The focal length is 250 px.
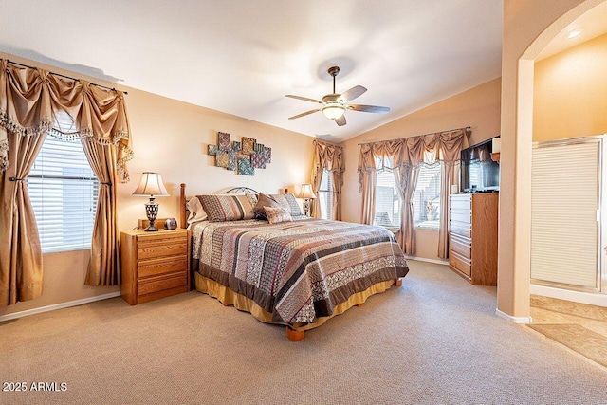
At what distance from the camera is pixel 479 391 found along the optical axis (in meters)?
1.52

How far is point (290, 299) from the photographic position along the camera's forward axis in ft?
6.67

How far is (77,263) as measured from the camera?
278cm

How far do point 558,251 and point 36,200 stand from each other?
583cm

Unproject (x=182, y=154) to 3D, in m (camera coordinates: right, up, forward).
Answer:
(-1.73, 0.69, 3.60)

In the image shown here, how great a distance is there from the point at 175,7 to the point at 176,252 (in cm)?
246

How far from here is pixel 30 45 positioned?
7.62 ft

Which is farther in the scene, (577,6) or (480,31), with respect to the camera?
(480,31)

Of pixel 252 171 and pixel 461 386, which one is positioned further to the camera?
pixel 252 171

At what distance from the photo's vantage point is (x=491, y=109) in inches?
158

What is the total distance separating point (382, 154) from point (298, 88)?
2.40 m

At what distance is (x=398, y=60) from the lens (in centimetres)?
320

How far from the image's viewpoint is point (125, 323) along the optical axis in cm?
233

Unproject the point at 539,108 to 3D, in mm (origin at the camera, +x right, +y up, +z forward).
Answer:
(3130, 1247, 3330)

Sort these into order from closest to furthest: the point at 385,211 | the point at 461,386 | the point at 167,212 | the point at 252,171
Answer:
the point at 461,386, the point at 167,212, the point at 252,171, the point at 385,211

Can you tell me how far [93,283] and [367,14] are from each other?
13.1 ft

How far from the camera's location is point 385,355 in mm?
1871

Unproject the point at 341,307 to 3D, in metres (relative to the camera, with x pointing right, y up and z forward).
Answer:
(0.38, -1.05, 2.51)

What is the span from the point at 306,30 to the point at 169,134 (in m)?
2.24

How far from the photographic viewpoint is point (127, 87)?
121 inches

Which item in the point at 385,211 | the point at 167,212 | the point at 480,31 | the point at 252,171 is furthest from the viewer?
the point at 385,211

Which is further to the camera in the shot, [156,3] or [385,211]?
[385,211]

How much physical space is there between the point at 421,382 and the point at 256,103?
383 cm
